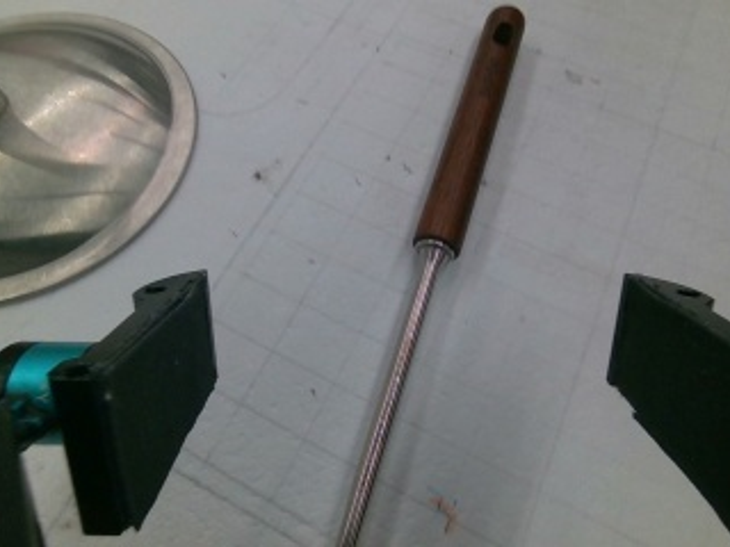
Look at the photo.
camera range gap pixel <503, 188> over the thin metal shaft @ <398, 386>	3.6 cm
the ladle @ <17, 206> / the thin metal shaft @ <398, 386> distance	15.8 cm
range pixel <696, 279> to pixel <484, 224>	8.0 cm
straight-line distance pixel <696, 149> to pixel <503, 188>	8.7 cm
